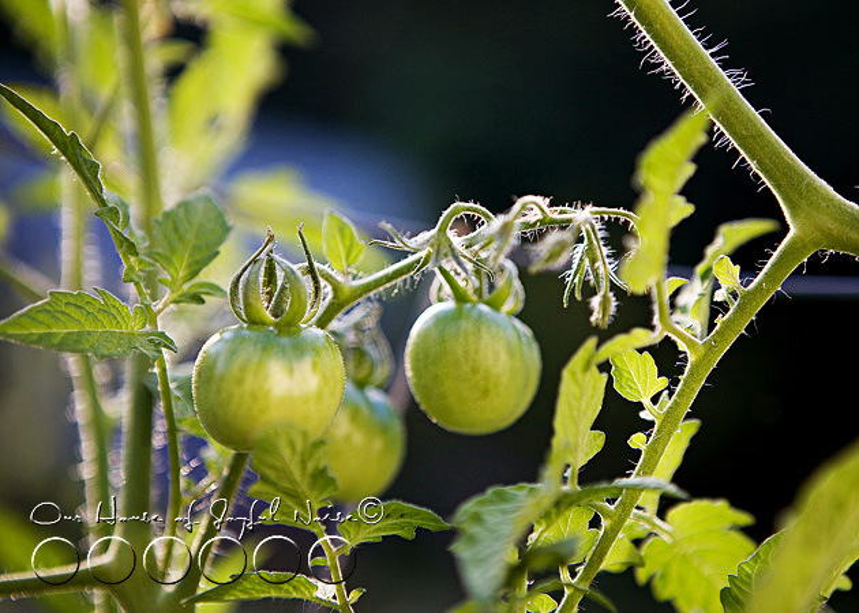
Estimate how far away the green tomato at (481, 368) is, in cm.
106.8
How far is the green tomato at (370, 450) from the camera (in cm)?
113.6
